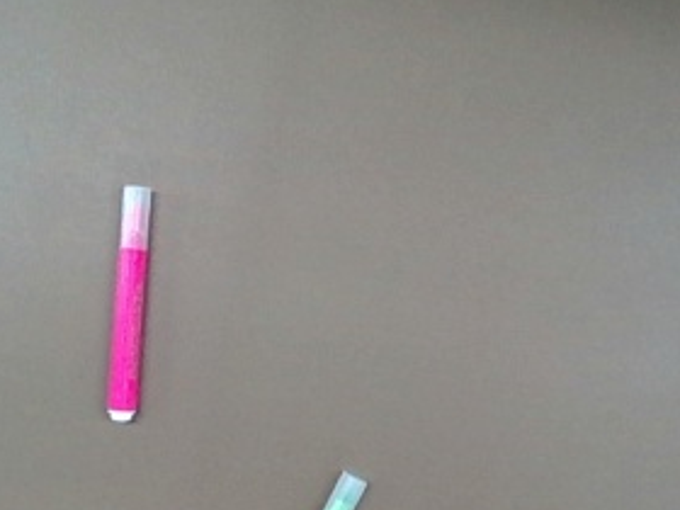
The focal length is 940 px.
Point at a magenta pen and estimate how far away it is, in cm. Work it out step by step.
Location: (127, 358)
Edges: (121, 421), (137, 186)
Size in pixels = sqrt((137 - 121)^2 + (421 - 186)^2) = 236 px
True size ≈ 13.3 cm
Depth = focal length * true size / size in pixels = 940 * 13.3 / 236 = 53.0 cm
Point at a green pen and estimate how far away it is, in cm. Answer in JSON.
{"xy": [341, 503], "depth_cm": 53.7}
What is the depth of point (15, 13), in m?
0.533
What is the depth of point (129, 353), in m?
0.533
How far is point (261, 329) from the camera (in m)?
0.539
